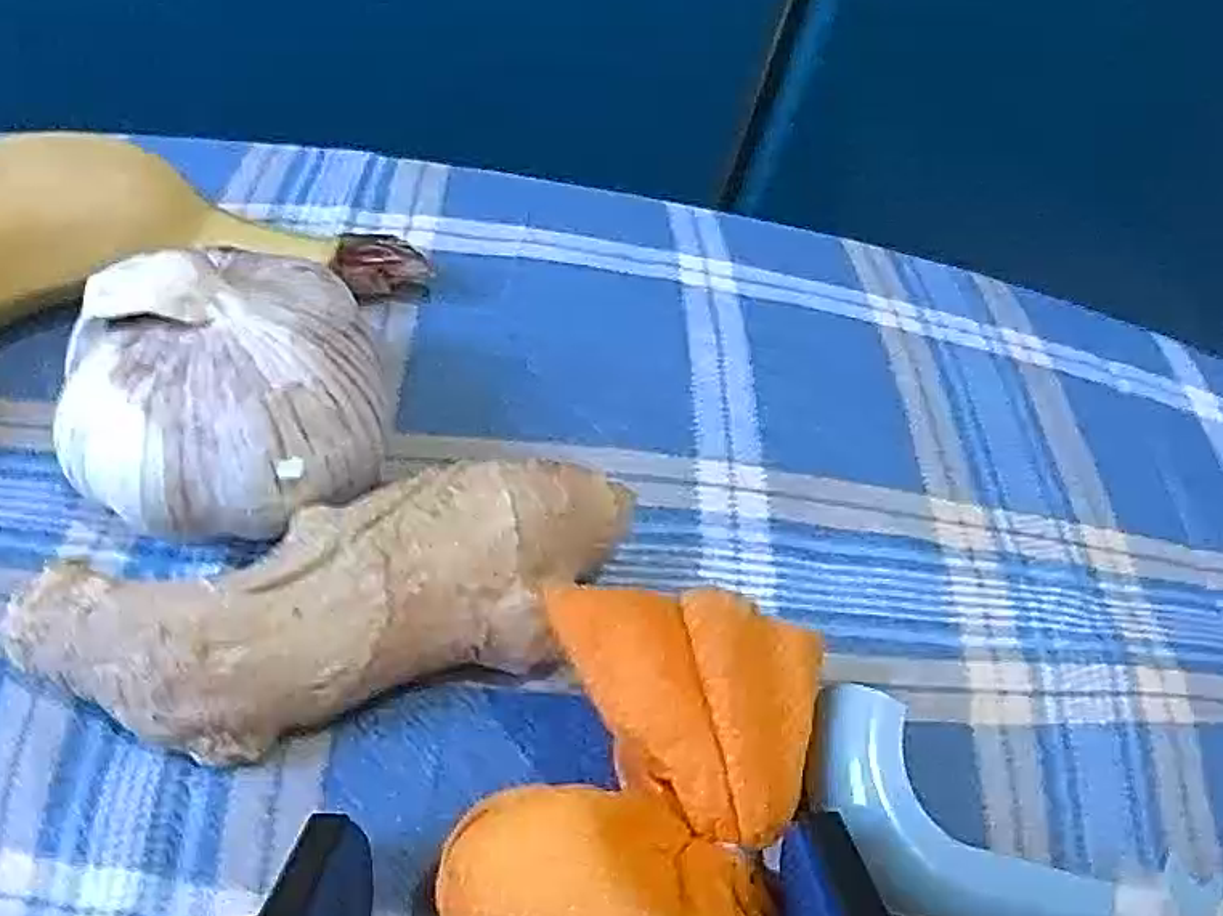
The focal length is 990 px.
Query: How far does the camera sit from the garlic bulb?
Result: Estimated at 131 mm.
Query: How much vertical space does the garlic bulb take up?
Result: It's 36 mm tall.
